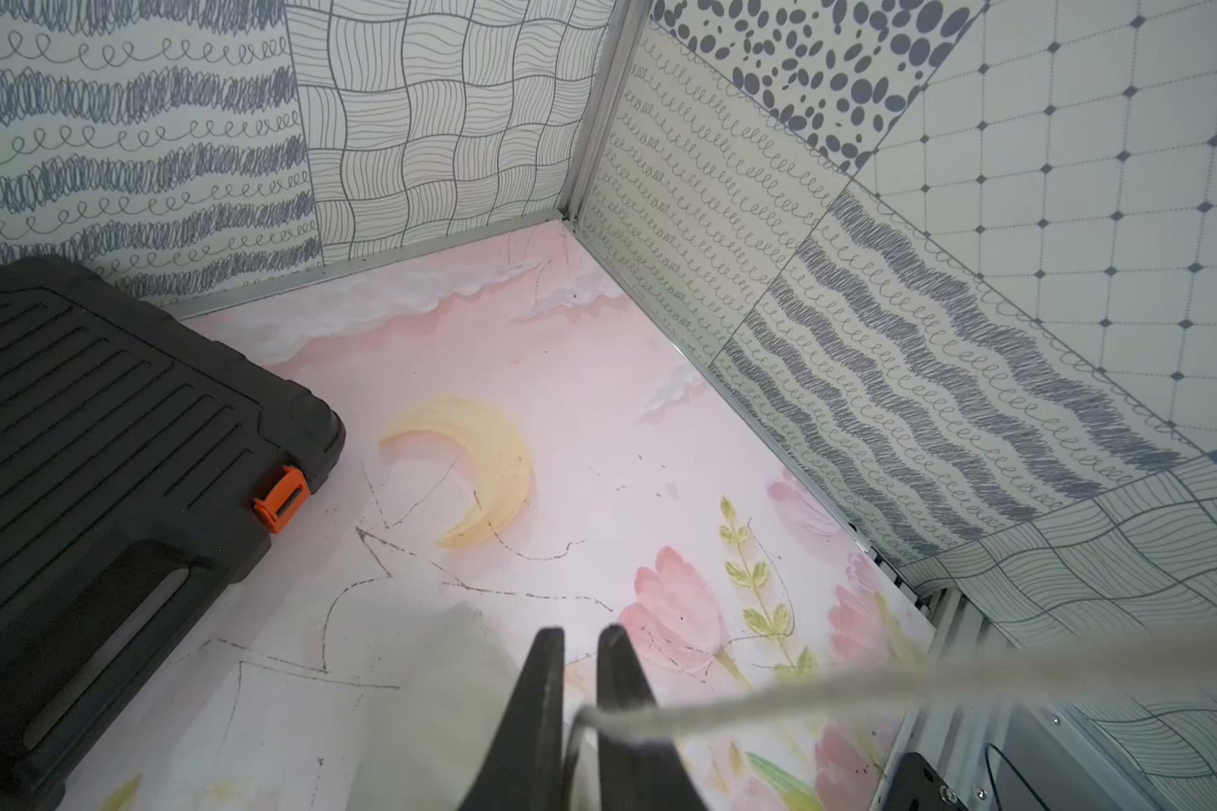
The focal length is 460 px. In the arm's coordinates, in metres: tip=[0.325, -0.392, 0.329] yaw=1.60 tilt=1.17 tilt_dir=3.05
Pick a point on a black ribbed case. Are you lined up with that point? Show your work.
Black ribbed case: pixel (94, 434)
Where the gripper would land, going straight down: (466, 749)
Gap right in the image: about -0.272 m
Gap up in the image: about 0.150 m
Image right, in the arm's axes = (cos(yaw), sin(yaw)) = (cos(1.60), sin(1.60)) = (-0.029, 1.000)
Image up, in the arm's axes = (-sin(yaw), cos(yaw)) = (-1.000, -0.029)
Move = gap right * image right + gap up * image up = -0.272 * (-0.029, 1.000) + 0.150 * (-1.000, -0.029) = (-0.142, -0.276) m
Target = tip + move = (0.325, -0.392) + (-0.142, -0.276) = (0.183, -0.668) m
Length of the move = sqrt((-0.142)^2 + (-0.276)^2) = 0.310 m
Lined up (within 0.02 m)? 0.310 >= 0.02, so no
